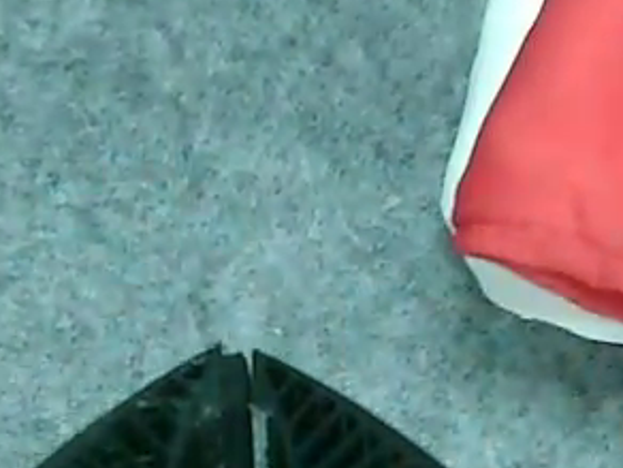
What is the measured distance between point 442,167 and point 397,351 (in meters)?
0.033

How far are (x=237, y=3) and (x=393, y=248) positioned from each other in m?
0.048

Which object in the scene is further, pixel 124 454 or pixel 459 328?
pixel 459 328

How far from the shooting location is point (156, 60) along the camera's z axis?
0.155 m

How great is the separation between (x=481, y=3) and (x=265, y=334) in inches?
2.58

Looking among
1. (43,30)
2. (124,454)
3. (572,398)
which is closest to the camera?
(124,454)

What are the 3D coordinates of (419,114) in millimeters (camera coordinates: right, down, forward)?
(18, -20, 161)

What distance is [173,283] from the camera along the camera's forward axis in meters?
0.163

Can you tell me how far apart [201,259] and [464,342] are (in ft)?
0.158

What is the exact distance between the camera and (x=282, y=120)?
159mm

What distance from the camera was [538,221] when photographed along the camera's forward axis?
111 mm

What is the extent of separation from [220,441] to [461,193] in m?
0.045

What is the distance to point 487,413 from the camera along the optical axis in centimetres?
17.3

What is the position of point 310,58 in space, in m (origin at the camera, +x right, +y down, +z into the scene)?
(0.000, -0.028, 0.157)

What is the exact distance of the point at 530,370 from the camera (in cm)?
17.2

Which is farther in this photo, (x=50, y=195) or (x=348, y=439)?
(x=50, y=195)

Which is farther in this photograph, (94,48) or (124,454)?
(94,48)

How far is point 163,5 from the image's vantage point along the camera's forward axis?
154 mm

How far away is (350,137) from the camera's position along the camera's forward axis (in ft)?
0.527

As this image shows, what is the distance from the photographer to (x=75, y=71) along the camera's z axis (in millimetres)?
155

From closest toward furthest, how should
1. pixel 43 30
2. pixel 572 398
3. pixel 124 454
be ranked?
pixel 124 454 → pixel 43 30 → pixel 572 398

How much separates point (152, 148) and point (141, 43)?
0.66 inches

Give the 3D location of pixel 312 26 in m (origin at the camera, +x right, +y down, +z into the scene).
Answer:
(0.000, -0.033, 0.156)
